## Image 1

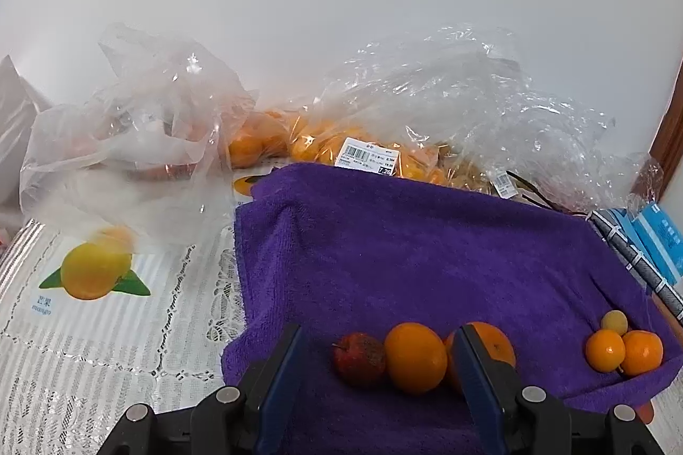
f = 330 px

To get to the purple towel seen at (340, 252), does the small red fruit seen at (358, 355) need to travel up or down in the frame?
up

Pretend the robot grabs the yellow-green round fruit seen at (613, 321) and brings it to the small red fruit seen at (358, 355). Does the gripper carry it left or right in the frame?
left

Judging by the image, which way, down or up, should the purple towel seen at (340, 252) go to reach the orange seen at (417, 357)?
down

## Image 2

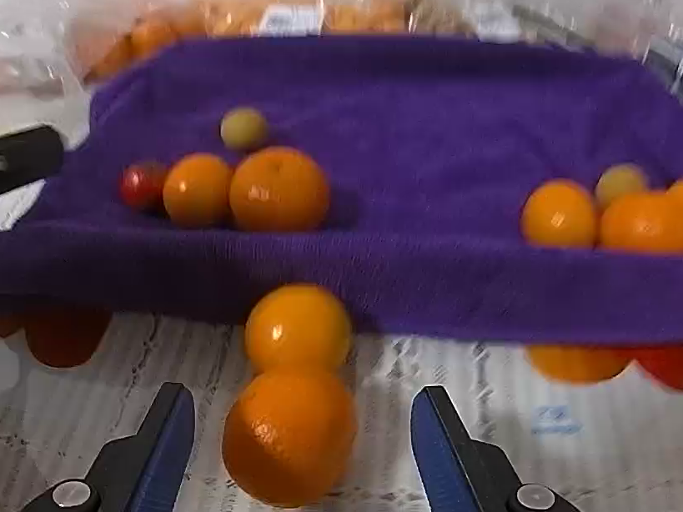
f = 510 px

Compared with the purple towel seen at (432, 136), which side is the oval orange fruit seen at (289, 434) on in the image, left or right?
left

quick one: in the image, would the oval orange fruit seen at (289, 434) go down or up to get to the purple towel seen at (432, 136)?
up

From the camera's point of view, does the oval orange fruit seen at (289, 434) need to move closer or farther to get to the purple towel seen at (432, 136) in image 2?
farther

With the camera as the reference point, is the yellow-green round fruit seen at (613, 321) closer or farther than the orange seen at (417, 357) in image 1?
farther

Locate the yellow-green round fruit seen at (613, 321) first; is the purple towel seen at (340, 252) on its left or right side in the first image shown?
left

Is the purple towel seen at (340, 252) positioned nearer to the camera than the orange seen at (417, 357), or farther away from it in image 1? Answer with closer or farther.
farther

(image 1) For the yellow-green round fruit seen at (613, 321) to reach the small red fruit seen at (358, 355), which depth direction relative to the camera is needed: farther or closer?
closer

